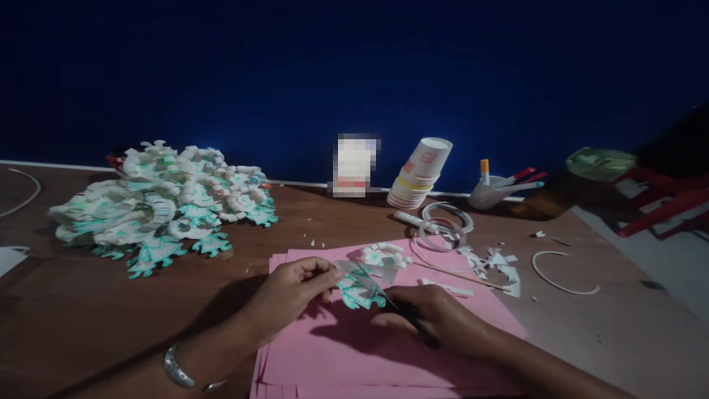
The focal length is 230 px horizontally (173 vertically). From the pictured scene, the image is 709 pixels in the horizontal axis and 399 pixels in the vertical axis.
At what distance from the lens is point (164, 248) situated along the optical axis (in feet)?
1.008

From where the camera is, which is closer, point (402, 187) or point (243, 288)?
point (243, 288)

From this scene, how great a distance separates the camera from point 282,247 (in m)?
0.363

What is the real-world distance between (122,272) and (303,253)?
0.849 ft

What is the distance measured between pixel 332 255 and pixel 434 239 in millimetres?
192

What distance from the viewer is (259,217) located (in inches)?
15.77

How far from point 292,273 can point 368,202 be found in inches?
11.48

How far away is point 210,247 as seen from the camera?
335 millimetres

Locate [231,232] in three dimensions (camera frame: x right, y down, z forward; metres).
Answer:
(-0.215, 0.077, 0.374)

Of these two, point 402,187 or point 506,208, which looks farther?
point 506,208

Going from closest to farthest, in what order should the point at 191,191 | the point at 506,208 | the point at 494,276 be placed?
the point at 191,191 < the point at 494,276 < the point at 506,208

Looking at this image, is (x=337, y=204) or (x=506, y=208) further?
(x=506, y=208)

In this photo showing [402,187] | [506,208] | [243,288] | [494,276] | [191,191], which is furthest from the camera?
[506,208]

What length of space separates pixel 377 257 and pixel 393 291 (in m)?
0.111

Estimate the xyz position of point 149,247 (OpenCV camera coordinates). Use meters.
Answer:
(-0.298, 0.093, 0.296)

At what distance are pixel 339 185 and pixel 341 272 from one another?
28.0cm

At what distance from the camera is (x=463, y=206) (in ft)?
1.812

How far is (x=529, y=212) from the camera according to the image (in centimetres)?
53.5

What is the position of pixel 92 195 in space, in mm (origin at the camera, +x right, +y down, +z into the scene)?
(-379, -9, 291)

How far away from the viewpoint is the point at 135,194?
11.58 inches

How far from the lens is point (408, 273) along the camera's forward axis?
0.359 m

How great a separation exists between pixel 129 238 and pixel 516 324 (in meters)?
0.560

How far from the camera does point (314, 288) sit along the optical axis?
0.225m
